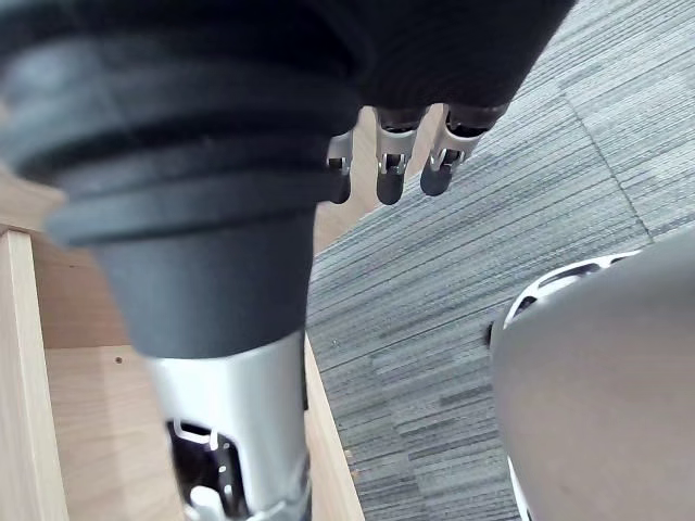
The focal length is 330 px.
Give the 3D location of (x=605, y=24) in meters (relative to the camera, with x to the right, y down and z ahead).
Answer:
(0.447, -0.419, 0.530)

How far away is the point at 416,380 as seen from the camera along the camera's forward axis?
23.17 inches

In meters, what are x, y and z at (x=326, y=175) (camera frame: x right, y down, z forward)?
(-0.002, -0.018, 0.060)

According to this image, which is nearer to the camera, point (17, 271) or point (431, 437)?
point (17, 271)

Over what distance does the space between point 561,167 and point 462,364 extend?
0.365m

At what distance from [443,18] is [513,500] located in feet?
2.143

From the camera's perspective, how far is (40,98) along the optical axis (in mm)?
39

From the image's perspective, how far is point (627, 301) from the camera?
0.403ft

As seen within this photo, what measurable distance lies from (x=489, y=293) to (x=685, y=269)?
466mm

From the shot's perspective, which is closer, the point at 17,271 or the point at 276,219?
the point at 276,219

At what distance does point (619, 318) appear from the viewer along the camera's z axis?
0.123 metres

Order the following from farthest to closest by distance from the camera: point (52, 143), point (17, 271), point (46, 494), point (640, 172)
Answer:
point (640, 172), point (17, 271), point (46, 494), point (52, 143)

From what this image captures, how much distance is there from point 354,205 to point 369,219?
92mm

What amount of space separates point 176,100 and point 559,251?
0.608m

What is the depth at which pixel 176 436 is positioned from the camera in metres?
0.053

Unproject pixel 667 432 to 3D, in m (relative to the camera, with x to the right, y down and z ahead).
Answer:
(0.102, 0.049, 0.098)

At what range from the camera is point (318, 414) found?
627mm

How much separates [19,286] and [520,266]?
62.6cm

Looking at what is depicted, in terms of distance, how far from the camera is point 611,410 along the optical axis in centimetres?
11.5

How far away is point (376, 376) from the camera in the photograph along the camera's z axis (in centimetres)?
62.0

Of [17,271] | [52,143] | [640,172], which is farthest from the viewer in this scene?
[640,172]

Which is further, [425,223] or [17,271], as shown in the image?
[425,223]

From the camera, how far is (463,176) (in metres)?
0.597
